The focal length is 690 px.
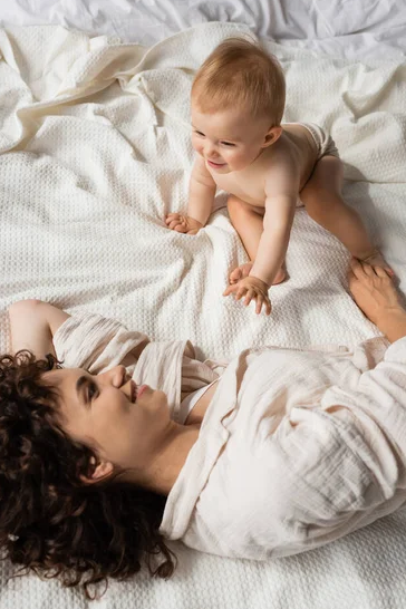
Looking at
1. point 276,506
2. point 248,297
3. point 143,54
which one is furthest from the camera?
point 143,54

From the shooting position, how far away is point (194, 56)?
1.76 m

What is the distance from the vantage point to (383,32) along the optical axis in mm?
1877

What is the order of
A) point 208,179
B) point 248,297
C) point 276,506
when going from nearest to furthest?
point 276,506 < point 248,297 < point 208,179

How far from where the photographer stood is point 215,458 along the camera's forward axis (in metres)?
1.03

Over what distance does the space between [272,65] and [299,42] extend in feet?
2.40

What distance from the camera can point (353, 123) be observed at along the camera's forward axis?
1663 mm

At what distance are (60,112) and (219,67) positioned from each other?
0.58 m

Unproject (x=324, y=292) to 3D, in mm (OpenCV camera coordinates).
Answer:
(250, -24, 1414)

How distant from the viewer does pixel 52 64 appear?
5.59 ft

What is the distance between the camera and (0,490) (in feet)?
3.20

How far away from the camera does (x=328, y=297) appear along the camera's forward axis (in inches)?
55.4

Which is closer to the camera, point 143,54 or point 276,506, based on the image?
point 276,506

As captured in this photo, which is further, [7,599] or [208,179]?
[208,179]

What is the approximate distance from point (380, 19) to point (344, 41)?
4.8 inches

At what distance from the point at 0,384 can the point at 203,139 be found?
559 mm

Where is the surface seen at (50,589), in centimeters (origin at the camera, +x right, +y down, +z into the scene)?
(-22, 42, 101)

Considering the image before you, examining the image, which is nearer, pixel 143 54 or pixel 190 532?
pixel 190 532

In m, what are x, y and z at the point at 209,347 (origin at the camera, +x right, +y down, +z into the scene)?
(0.01, 0.08, 1.31)

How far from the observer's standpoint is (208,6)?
6.01 ft

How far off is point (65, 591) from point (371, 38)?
159 centimetres

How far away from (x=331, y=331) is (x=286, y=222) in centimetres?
23

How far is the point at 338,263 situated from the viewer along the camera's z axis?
148cm
